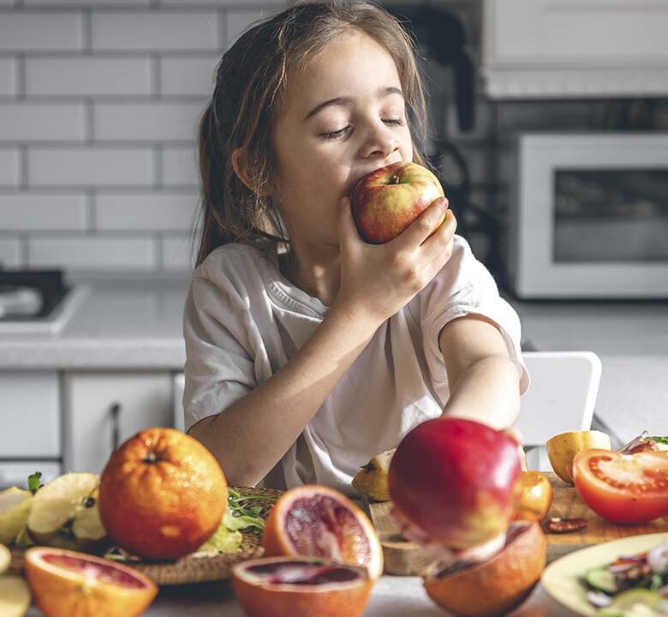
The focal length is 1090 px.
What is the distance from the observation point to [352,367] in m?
1.29

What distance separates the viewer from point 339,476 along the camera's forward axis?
3.99ft

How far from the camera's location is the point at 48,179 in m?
2.59

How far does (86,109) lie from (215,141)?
1.27 m

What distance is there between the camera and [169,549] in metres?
0.75

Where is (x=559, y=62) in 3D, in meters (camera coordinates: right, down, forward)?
(0.46, -0.51, 2.24)

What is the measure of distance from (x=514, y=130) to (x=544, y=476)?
177 cm

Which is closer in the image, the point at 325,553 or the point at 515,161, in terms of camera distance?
the point at 325,553

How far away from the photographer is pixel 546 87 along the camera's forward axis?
2262 millimetres

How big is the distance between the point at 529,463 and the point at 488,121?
131 cm

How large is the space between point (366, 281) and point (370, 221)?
61 millimetres

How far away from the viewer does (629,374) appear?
1810 mm

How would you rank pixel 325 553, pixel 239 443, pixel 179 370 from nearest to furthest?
1. pixel 325 553
2. pixel 239 443
3. pixel 179 370

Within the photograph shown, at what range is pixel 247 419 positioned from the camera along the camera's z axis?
3.65ft

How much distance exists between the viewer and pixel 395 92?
1182 mm

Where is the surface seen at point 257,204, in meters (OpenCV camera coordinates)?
(-0.09, -0.13, 1.34)

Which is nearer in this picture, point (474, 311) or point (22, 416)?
point (474, 311)

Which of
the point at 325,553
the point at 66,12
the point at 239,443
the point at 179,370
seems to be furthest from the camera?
the point at 66,12

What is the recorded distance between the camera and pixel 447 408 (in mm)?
897

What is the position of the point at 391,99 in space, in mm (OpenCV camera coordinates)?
(62, -224, 1171)

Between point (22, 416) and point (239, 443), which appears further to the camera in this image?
point (22, 416)

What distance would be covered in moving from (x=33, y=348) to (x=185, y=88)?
0.89m

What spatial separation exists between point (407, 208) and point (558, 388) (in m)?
0.44
